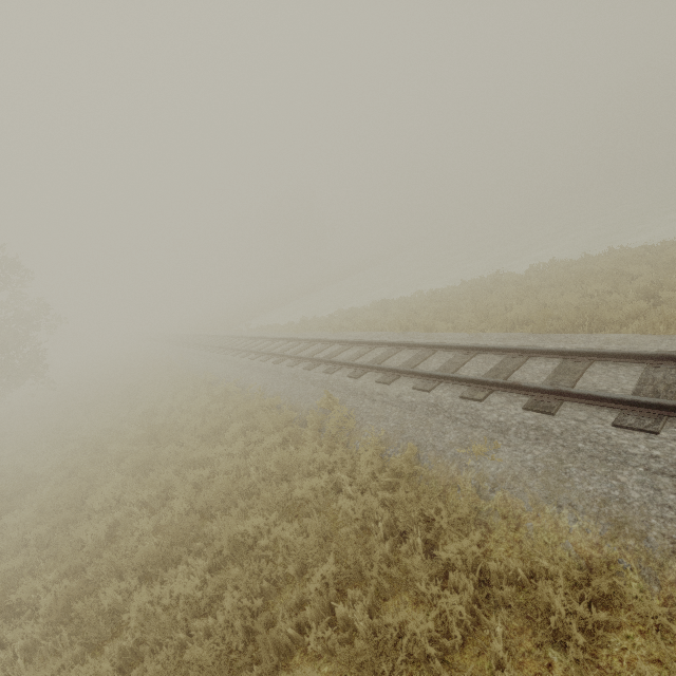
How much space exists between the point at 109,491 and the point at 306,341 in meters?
8.75

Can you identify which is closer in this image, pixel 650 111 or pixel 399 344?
pixel 399 344

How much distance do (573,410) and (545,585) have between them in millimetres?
2936

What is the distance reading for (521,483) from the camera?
4.57m

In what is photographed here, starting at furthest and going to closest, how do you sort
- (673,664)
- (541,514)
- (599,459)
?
(599,459), (541,514), (673,664)

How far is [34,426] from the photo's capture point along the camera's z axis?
1791cm

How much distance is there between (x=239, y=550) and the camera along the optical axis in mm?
5395

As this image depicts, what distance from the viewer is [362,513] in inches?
215

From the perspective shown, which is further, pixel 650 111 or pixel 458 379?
pixel 650 111

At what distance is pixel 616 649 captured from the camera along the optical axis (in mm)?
3121

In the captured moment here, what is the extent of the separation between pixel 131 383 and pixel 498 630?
2072 centimetres

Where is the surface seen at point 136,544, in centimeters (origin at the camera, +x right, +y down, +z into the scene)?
(-368, 378, 618)

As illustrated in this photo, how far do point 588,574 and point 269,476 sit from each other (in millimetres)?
5399

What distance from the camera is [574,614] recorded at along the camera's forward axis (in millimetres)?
3301

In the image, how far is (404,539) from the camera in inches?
194

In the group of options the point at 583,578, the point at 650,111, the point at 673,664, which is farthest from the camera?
the point at 650,111

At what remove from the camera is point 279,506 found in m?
5.90

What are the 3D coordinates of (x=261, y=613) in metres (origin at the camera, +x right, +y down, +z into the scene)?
(-0.96, 3.45, 4.24)

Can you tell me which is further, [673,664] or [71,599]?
[71,599]

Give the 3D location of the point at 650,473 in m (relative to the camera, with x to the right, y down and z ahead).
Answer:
(3.76, 1.63, 4.07)
